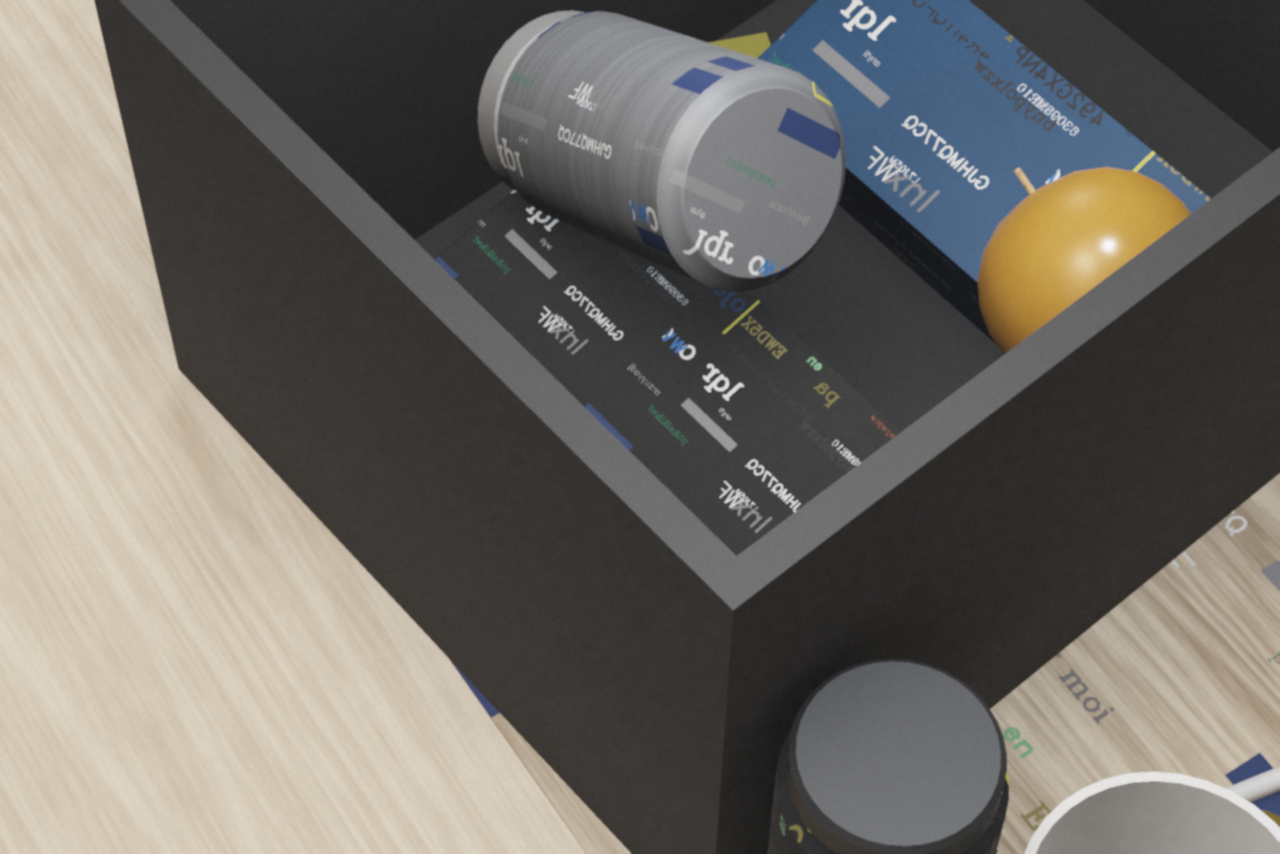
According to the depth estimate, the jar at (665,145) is 861 millimeters from the camera.
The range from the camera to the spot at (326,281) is 863 millimeters.
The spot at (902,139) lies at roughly 1022 millimeters from the camera.
